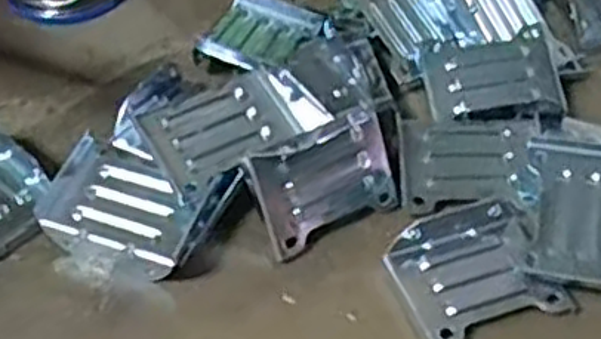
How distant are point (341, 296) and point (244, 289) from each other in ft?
0.122

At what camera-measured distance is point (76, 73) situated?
422mm

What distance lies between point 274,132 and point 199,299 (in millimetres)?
74

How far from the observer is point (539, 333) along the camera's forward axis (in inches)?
13.06

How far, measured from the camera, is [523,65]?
40.6 centimetres

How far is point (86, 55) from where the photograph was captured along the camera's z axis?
429mm

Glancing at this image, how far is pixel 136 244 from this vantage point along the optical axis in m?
0.338

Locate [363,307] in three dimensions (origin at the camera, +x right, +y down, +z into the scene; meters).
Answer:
(0.024, 0.052, 0.341)

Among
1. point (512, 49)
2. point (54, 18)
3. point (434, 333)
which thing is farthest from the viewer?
point (54, 18)

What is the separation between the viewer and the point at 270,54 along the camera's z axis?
418 millimetres

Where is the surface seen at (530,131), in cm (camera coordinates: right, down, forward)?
(9.8, -1.6, 38.3)

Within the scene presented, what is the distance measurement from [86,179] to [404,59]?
6.20 inches

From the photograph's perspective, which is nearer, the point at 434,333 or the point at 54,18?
the point at 434,333

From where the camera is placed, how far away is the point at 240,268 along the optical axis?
351 millimetres

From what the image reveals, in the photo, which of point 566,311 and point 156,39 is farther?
point 156,39

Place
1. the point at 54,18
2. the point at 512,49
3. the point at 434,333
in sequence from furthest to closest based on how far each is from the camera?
the point at 54,18 > the point at 512,49 > the point at 434,333

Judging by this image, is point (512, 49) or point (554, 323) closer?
point (554, 323)

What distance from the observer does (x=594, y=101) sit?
16.79 inches

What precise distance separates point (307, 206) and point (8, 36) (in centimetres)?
18.5

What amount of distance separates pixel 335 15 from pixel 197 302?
0.539 feet

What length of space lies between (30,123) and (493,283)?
213 millimetres

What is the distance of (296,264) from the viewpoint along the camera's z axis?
1.163 ft

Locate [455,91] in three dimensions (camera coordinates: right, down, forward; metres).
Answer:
(0.069, -0.035, 0.400)
